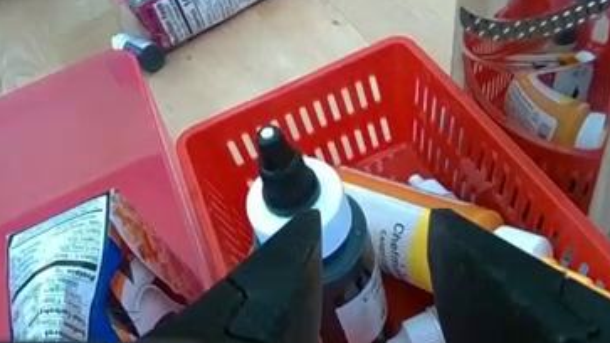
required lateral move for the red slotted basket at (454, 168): right
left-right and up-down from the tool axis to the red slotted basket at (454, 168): right 4.6 centimeters, down 3.7 centimeters
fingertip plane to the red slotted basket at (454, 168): 11.2 centimeters
